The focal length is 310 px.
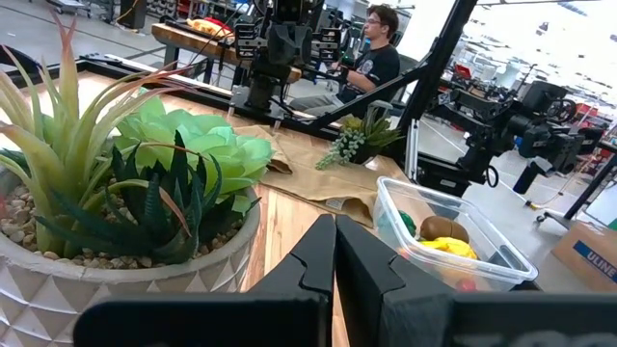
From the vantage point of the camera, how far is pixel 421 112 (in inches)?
29.67

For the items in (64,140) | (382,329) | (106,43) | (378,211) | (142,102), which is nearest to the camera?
(382,329)

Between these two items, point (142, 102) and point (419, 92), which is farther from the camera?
point (419, 92)

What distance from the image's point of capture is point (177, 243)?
11.7 centimetres

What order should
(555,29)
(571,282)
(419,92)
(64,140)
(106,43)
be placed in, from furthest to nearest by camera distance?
(555,29)
(106,43)
(571,282)
(419,92)
(64,140)

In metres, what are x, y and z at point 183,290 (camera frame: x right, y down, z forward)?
(-0.053, 0.047, 0.129)

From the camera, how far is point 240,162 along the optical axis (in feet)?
0.513

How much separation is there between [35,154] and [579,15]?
557.8 cm

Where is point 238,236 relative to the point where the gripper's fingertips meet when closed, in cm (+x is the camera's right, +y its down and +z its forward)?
(-4.5, 1.1, 4.4)

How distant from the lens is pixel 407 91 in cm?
73.5

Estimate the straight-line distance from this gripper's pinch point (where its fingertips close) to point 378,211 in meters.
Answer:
0.338

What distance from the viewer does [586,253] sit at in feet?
8.566

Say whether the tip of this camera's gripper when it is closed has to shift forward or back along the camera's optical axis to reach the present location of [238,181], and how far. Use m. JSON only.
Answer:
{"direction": "forward", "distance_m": 0.040}

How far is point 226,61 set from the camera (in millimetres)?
1647

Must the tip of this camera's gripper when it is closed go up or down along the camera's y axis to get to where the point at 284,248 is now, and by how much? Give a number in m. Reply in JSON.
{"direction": "down", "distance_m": 0.063}

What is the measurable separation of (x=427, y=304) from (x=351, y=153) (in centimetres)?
60.9

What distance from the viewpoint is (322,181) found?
0.539 meters

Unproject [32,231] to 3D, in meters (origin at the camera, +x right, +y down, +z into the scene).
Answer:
(-0.120, 0.024, 0.133)

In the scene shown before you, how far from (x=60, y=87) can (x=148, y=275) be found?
7.9 centimetres

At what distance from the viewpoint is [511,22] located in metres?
4.187

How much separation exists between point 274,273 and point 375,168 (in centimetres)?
65.5

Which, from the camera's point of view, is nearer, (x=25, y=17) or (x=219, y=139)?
(x=219, y=139)

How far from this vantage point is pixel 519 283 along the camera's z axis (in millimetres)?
351

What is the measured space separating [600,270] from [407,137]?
2.828m

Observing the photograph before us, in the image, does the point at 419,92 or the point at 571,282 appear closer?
the point at 419,92

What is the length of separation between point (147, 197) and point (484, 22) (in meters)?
5.313

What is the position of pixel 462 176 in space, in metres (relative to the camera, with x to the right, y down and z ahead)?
(0.413, 0.001, 0.846)
